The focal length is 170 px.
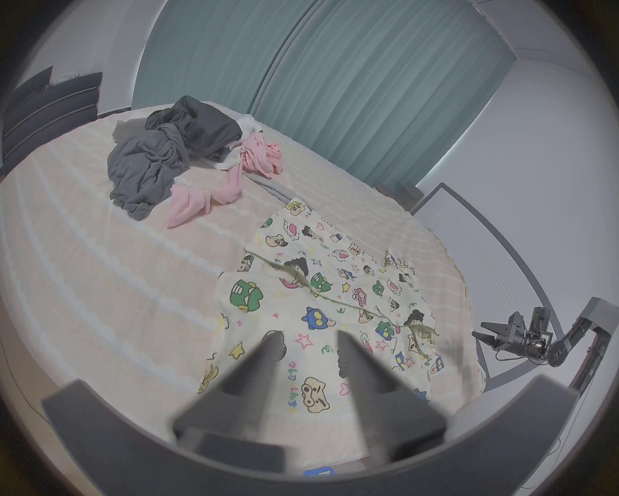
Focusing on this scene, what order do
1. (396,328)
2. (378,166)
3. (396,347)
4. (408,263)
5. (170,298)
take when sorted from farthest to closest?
(378,166)
(408,263)
(396,328)
(396,347)
(170,298)

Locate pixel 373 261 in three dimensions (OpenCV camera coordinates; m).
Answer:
(0.197, 0.042, 0.483)

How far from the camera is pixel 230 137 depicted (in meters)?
0.369

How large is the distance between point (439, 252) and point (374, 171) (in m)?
1.102

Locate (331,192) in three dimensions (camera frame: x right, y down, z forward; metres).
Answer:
(0.102, -0.245, 0.716)

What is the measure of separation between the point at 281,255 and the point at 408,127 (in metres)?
1.707

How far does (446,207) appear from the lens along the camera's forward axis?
1125 mm

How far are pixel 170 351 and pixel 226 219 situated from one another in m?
0.243

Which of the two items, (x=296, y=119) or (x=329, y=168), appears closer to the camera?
(x=329, y=168)

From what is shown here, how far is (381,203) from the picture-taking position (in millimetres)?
1019

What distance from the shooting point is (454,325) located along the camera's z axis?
0.463m

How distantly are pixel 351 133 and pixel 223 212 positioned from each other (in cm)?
142.3

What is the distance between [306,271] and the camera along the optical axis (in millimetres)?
304

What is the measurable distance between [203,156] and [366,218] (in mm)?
660

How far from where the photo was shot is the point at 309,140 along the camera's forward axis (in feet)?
4.347

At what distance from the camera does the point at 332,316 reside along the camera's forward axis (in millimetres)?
281

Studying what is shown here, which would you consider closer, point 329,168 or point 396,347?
point 396,347

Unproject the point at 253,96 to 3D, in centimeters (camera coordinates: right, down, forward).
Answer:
(-45.7, -126.6, 106.5)

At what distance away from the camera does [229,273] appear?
0.713 ft

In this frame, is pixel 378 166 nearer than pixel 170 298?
No

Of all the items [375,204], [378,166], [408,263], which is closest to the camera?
[408,263]

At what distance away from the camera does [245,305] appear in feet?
0.702

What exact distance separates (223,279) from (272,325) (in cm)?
9.2
